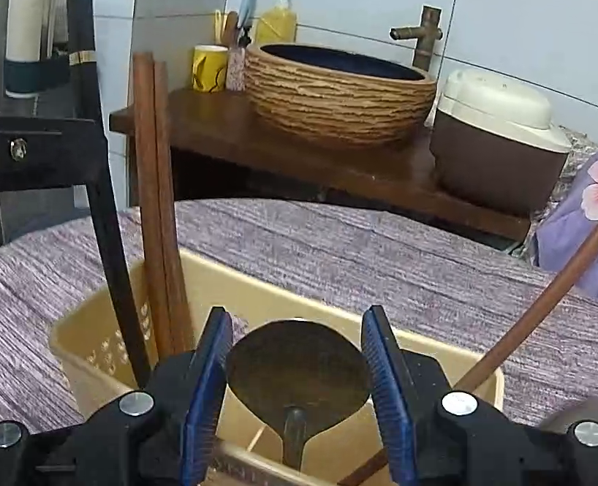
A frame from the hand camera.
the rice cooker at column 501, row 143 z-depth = 0.59 m.
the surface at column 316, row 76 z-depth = 0.69 m.
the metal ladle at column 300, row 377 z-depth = 0.11 m.
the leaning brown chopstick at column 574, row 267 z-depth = 0.13 m.
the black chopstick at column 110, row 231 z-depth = 0.13 m.
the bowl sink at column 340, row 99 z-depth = 0.70 m.
